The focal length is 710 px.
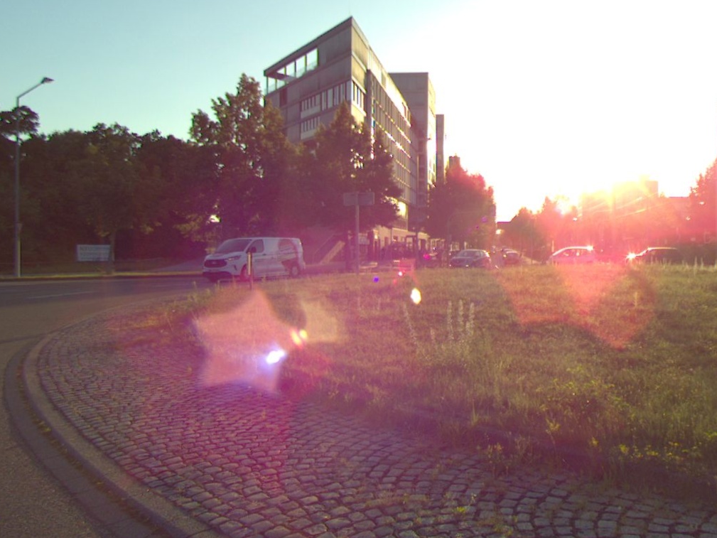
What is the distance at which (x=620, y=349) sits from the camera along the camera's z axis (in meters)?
7.58

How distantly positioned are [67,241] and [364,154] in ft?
125

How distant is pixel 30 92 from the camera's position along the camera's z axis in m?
39.7

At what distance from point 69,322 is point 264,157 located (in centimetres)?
3629

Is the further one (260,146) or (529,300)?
(260,146)

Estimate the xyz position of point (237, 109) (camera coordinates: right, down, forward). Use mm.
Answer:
(-8094, -10647, 49187)

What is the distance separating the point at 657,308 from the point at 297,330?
588cm

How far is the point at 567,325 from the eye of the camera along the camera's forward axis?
968 cm

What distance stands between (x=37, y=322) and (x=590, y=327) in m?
11.2

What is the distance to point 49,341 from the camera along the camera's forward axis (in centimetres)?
1133

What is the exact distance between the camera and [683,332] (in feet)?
28.7

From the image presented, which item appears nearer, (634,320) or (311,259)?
(634,320)

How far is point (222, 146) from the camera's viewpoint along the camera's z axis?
47857 mm

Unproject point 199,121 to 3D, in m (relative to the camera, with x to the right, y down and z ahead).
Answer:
(-10.71, -9.88, 49.66)

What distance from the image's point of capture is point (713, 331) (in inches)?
339

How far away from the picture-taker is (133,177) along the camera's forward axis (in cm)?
4452

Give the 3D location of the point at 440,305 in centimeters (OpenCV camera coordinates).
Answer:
(157, 66, 1332)

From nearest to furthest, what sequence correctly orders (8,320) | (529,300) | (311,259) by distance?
(529,300) → (8,320) → (311,259)

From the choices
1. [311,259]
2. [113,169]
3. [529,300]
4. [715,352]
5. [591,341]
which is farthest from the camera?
[113,169]

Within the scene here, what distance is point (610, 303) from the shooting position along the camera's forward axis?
12368mm

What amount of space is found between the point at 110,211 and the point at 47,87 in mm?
8877

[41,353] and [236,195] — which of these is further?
[236,195]

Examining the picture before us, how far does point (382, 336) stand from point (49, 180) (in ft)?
253
